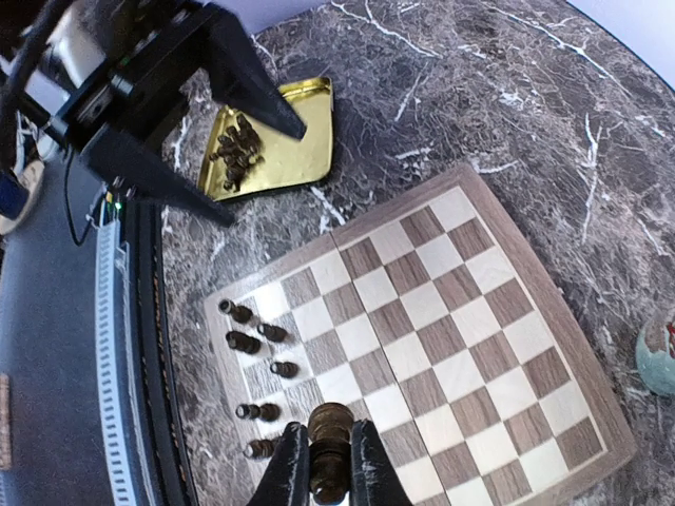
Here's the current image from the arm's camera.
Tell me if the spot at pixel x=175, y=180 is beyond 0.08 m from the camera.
Yes.

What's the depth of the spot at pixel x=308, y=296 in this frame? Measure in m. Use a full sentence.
The camera is separated from the spot at pixel x=308, y=296 by 0.308 m.

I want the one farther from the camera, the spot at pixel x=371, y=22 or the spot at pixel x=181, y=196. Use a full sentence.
Given the spot at pixel x=371, y=22 and the spot at pixel x=181, y=196, the farther one from the lens is the spot at pixel x=371, y=22.

